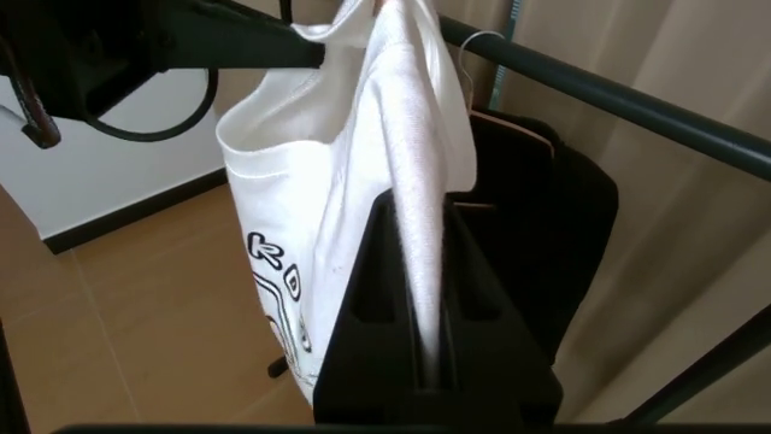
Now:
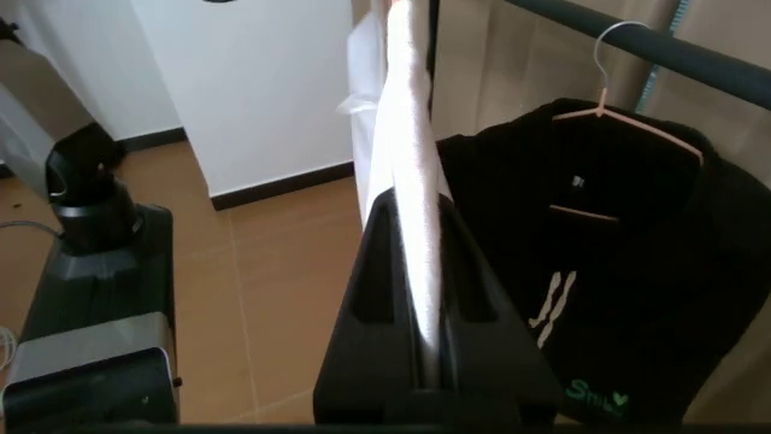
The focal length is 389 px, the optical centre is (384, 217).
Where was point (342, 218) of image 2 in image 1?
[223, 232]
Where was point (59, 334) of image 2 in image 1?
out of view
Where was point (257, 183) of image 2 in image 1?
[104, 212]
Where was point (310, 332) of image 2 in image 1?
[206, 365]
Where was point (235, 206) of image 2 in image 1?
[80, 244]
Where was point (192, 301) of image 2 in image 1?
[43, 371]
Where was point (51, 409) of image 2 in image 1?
out of view
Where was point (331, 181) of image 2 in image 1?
[197, 194]
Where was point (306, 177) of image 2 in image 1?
[165, 195]
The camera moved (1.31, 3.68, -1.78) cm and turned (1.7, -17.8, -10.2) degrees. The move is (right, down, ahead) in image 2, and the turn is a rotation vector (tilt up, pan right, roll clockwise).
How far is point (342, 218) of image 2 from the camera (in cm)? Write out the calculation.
Match in image 1: (223, 232)
Lens distortion: small
Without the rotation = (223, 232) rotated by (-1.7, 17.8, 10.2) degrees = (350, 226)
Parallax in x = 350 - 342 = 8 px, too small to triangulate
Estimated depth ≈ 188.4 cm
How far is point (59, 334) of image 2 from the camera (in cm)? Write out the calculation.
Match in image 1: out of view, so can't triangulate
Estimated depth ≈ 42.4 cm
